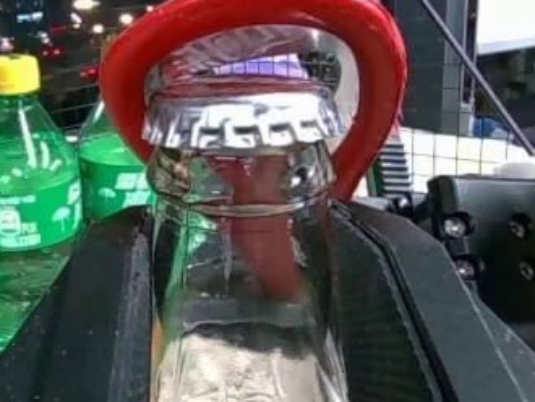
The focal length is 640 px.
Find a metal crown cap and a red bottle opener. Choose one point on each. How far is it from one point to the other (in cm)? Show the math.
Metal crown cap: at (232, 112), depth ≈ 9.0 cm
Red bottle opener: at (162, 41), depth ≈ 9.3 cm
Gap across the image ≈ 1.5 cm
Depth gap = 9.3 − 9.0 = 0.3 cm
Distance = √(gap across the image² + depth gap²) = √(1.5² + 0.3²) = 1.5 cm
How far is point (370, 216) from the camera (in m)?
0.099
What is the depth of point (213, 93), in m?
0.092
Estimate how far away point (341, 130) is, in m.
0.098
